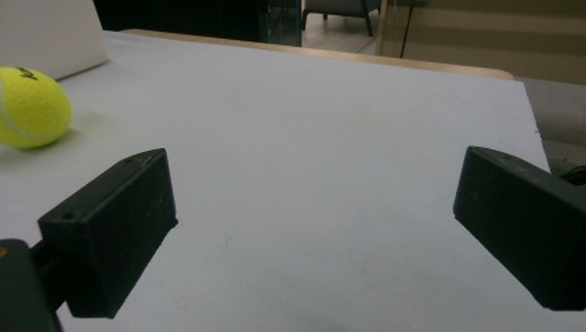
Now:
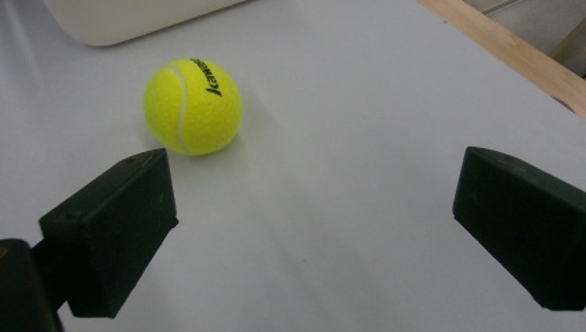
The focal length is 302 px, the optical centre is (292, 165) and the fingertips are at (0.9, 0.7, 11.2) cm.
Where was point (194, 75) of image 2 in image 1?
[6, 69]
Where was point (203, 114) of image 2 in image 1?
[21, 90]
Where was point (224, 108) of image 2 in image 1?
[43, 87]
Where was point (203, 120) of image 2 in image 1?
[22, 96]
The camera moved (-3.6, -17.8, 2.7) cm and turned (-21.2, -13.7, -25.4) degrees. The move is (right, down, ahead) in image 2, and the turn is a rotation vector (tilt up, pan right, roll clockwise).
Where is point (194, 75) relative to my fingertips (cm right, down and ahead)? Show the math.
In image 1: (6, 69)
Lens distortion: small
Corrected for the turn = (6, 69) rotated by (21.2, 13.7, 25.4) degrees = (157, -163)
Disparity in y = -163 - 75 = -238 px
Pixels from centre = -163 - 165 = -328 px
Depth = (focal length * move down - pixels from centre * move ahead) / disparity = (302 * (-17.8) - (-328) * 2.7) / (-238) = (-5375.6 - (-885.6)) / (-238) = -4490 / (-238) = 18.9 cm
Right of the camera = (x - centre x) * depth / focal length = (194 - 292) * 18.9 / 302 = -6.1 cm
Down from the camera = (y - centre y) * depth / focal length = (75 - 165) * 18.9 / 302 = -5.6 cm
From the fingertips = (right, down, depth) - fingertips = (-6.1, -5.6, 18.9) - (0.9, 0.7, 11.2) = (-7.0, -6.3, 7.7) cm
Between the fingers? no
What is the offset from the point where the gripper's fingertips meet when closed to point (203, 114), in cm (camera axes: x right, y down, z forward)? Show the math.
In image 1: (21, 90)
Lens distortion: small
Corrected for the turn = (21, 90) rotated by (21.2, 13.7, 25.4) degrees = (166, -130)
Disparity in y = -130 - 114 = -244 px
Pixels from centre = -130 - 165 = -295 px
Depth = (focal length * move down - pixels from centre * move ahead) / disparity = (302 * (-17.8) - (-295) * 2.7) / (-244) = (-5375.6 - (-796.5)) / (-244) = -4579.1 / (-244) = 18.8 cm
Right of the camera = (x - centre x) * depth / focal length = (203 - 292) * 18.8 / 302 = -5.5 cm
Down from the camera = (y - centre y) * depth / focal length = (114 - 165) * 18.8 / 302 = -3.2 cm
From the fingertips = (right, down, depth) - fingertips = (-5.5, -3.2, 18.8) - (0.9, 0.7, 11.2) = (-6.4, -3.9, 7.6) cm
Between the fingers? no
